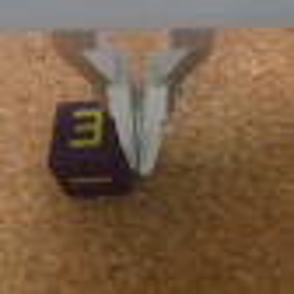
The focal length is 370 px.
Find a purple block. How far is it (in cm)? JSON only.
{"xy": [85, 159], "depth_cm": 17.2}
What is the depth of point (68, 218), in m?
0.187
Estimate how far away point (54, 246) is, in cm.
17.9
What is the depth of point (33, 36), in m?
0.264
